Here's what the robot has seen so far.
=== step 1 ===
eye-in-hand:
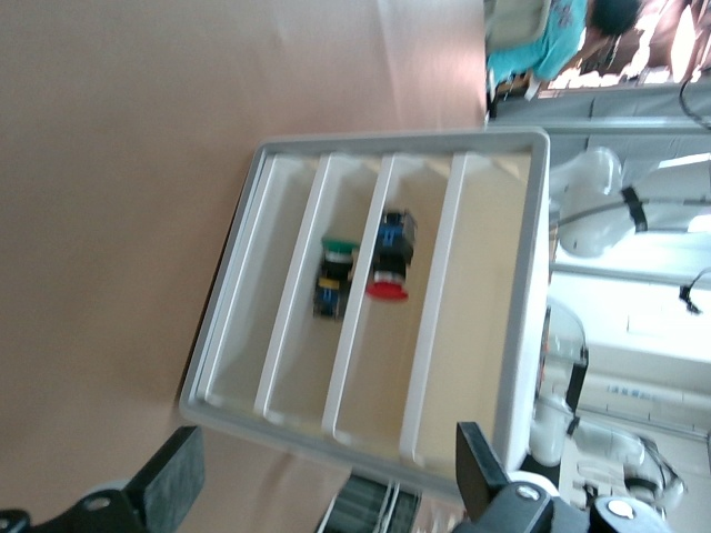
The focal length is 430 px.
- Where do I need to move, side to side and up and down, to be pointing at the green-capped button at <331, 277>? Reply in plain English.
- Move 0.7 inches left and 1.3 inches up to align with the green-capped button at <331, 277>.
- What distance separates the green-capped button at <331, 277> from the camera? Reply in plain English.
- Depth: 16.7 inches.
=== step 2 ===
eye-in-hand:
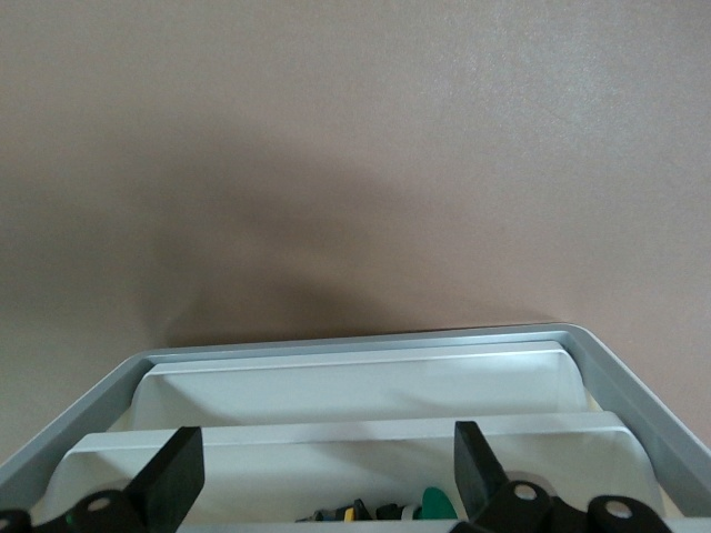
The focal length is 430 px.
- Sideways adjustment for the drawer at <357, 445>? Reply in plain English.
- Looks like 0.4 inches right.
